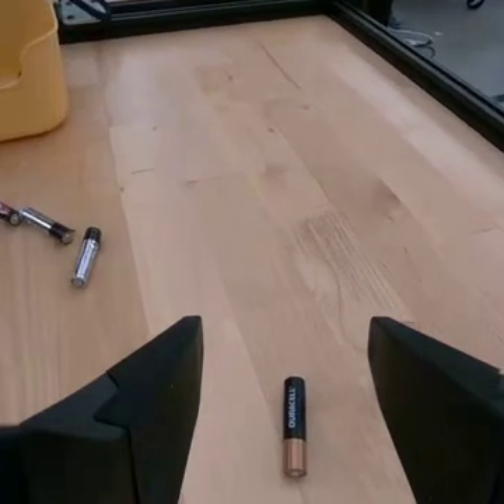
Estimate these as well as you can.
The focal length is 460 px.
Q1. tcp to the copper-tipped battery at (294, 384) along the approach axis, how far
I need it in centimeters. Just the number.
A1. 8.7

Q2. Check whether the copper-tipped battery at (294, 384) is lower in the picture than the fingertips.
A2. yes

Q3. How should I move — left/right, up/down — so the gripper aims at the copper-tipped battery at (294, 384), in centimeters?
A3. right: 1.2, down: 7.9

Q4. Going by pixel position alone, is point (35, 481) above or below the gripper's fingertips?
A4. below

